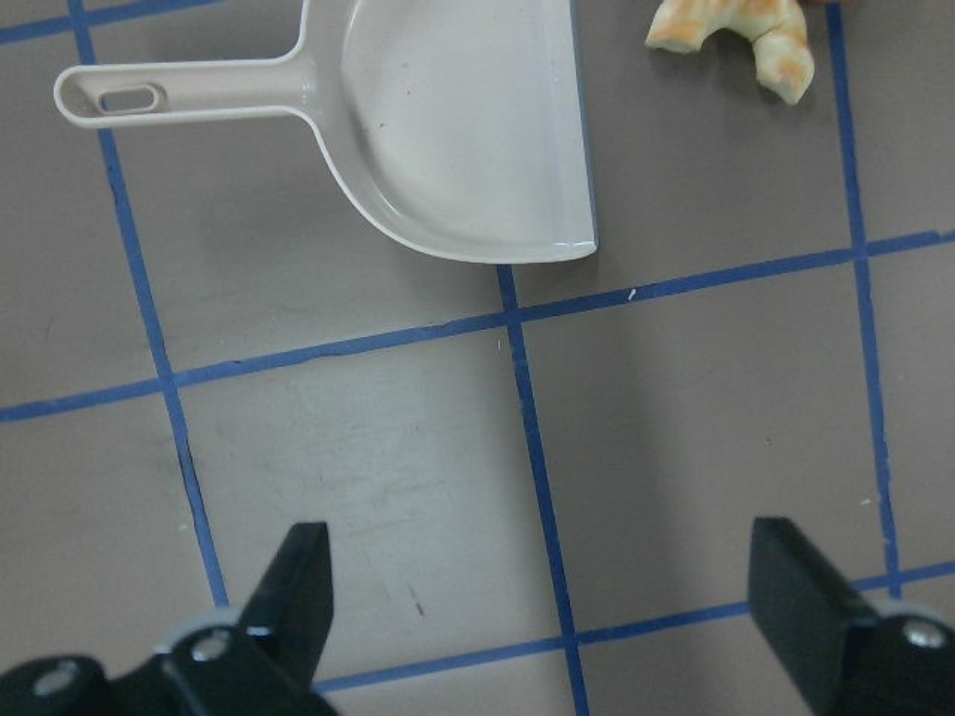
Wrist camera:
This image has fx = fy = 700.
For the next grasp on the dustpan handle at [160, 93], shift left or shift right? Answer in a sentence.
Measured against the claw, the dustpan handle at [160, 93] lies left.

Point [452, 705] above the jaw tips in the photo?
No.

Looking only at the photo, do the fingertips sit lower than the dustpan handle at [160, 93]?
Yes.

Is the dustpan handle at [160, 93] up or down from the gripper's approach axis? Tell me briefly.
It's up.

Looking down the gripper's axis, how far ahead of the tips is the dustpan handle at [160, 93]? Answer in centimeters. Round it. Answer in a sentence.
The along-axis distance from the fingertips to the dustpan handle at [160, 93] works out to 24 cm.

